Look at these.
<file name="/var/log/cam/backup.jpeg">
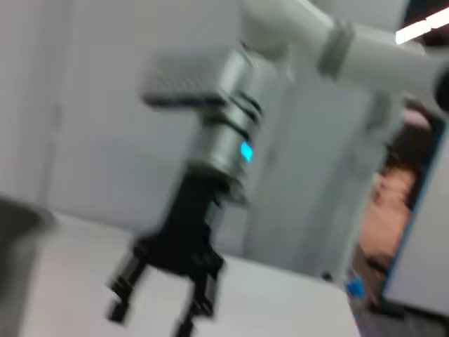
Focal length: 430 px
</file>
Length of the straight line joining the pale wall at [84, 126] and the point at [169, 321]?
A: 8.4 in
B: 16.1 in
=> B
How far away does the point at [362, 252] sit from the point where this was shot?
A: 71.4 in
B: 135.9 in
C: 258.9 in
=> B
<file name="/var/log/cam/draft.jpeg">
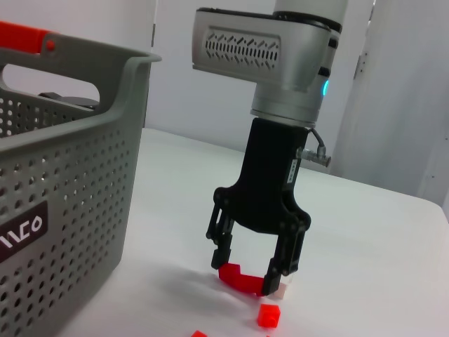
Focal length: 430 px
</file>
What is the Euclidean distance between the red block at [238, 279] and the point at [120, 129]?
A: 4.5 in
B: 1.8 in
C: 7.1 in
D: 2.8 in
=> C
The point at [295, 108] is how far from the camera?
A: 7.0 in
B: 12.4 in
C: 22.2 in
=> B
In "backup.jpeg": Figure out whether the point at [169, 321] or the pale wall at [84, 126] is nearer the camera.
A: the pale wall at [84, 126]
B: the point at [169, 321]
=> B
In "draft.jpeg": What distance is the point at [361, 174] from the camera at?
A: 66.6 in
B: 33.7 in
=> B
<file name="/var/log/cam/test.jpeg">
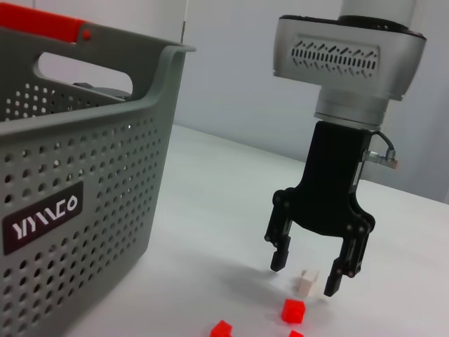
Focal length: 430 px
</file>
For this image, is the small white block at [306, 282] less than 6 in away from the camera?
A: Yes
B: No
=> B
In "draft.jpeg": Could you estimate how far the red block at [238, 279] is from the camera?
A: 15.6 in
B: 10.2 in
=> A
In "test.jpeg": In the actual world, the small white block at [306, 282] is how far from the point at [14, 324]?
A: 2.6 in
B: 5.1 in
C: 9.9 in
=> C
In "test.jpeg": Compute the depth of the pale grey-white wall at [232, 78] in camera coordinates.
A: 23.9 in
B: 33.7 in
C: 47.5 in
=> B
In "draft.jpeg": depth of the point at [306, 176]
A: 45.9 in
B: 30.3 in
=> B
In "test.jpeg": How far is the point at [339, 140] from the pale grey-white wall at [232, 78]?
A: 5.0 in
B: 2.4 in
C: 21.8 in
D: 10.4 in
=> C
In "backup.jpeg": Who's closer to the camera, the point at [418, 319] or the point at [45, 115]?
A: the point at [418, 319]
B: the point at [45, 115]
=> B
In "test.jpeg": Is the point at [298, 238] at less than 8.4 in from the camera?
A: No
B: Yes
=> A
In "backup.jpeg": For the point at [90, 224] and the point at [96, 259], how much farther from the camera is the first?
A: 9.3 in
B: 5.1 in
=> B
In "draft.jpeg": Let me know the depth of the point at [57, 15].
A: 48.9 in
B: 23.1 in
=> B
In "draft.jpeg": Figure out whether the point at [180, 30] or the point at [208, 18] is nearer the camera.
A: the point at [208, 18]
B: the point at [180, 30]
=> A
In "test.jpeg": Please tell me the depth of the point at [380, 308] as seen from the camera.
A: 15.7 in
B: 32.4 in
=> A
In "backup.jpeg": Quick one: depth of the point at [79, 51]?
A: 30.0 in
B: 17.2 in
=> A
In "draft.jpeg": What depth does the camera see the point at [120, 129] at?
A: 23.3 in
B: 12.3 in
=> B
